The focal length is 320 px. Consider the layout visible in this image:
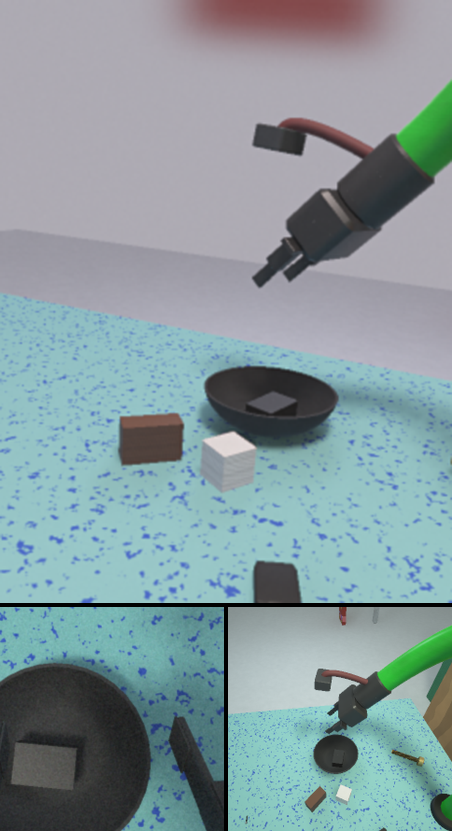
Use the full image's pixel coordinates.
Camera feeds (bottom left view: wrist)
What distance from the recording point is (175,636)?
0.290 m

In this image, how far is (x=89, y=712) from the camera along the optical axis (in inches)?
10.82

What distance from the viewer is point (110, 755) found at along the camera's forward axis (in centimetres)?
27.6

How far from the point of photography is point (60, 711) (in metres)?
0.275
